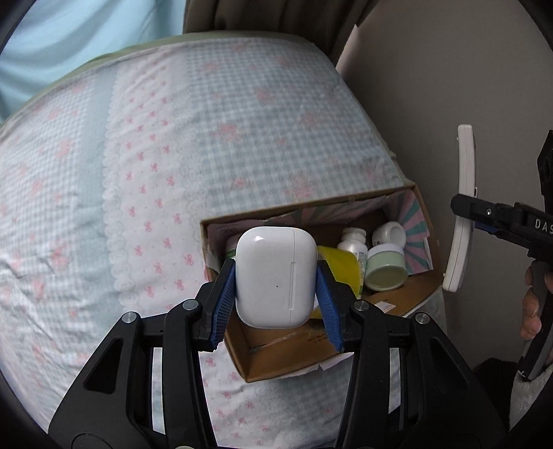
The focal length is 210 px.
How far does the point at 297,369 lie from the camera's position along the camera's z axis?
0.171 metres

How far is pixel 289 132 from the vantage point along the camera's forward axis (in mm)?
374

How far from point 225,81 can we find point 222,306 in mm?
445

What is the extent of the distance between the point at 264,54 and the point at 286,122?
25.1 cm

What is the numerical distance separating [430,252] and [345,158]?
23.2 centimetres

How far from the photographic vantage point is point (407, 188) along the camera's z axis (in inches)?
11.19

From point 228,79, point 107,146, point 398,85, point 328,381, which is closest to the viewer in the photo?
point 328,381

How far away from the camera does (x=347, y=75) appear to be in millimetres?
671

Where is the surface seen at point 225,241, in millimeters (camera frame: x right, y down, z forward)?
(-62, 37, 251)

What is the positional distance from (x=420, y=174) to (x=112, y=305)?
788mm

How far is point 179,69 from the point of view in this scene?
366mm

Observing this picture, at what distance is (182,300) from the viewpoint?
10.03 inches

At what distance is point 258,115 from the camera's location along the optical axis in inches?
14.51

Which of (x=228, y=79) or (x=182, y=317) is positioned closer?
(x=182, y=317)

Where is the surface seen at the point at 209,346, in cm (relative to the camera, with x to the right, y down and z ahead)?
(-2.3, 4.7, 6.0)

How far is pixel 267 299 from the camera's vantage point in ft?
0.332

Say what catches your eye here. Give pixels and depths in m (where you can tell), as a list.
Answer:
- open cardboard box (277,361): 0.191 m
- remote (459,247)
- pale green jar (385,273): 0.275 m
- white earbud case (275,276): 0.102 m
- checked floral sheet (156,173): 0.294 m

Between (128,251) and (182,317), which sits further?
(128,251)
